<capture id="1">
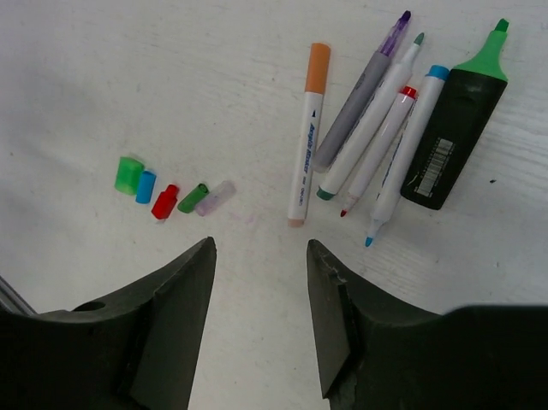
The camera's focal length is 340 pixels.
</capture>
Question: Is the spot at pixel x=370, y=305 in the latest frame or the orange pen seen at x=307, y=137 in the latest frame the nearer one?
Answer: The spot at pixel x=370, y=305 in the latest frame

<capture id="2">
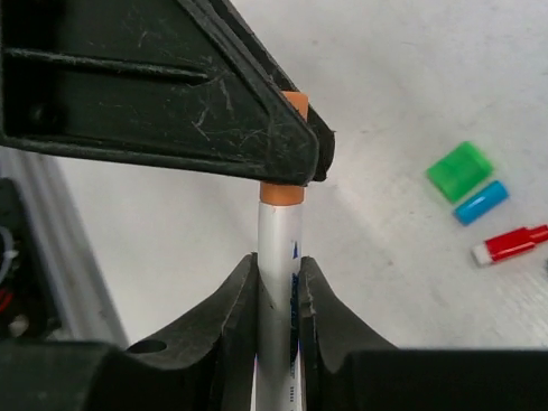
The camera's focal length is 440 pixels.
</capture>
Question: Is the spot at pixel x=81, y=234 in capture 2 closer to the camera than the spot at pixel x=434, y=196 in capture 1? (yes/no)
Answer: No

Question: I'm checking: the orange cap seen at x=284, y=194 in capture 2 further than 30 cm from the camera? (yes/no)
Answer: No

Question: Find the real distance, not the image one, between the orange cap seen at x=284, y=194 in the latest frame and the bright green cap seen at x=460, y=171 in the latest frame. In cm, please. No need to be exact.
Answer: Approx. 17 cm

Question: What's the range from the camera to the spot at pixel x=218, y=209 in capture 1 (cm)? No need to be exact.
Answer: Approx. 28 cm

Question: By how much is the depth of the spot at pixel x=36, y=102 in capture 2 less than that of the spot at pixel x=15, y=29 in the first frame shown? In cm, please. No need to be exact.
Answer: 29 cm

